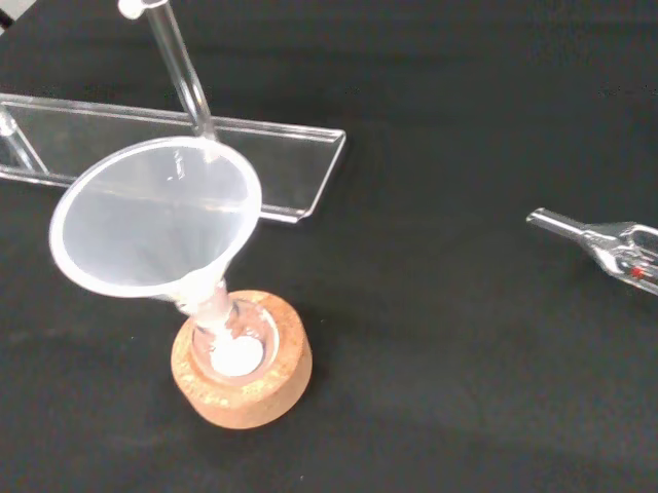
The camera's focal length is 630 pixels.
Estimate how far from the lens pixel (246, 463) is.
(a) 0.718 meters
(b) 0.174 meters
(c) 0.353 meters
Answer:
c
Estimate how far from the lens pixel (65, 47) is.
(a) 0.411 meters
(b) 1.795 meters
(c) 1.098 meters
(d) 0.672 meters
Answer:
d
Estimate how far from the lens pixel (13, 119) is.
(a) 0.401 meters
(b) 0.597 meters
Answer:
b
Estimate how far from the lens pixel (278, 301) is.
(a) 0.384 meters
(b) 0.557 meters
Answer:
a
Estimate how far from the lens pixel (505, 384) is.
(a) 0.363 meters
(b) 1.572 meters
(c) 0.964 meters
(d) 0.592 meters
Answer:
a
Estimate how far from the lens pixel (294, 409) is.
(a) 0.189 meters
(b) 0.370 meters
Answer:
b
